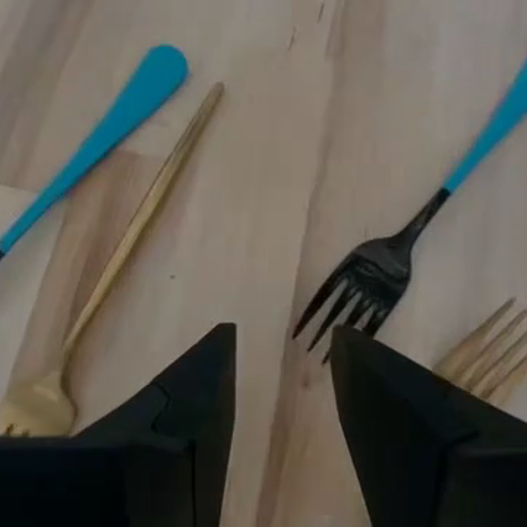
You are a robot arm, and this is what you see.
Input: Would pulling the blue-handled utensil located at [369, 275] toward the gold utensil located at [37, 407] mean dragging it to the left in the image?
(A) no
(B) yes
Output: (B)
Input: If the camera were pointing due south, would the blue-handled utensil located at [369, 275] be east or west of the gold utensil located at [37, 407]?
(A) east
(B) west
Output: (B)
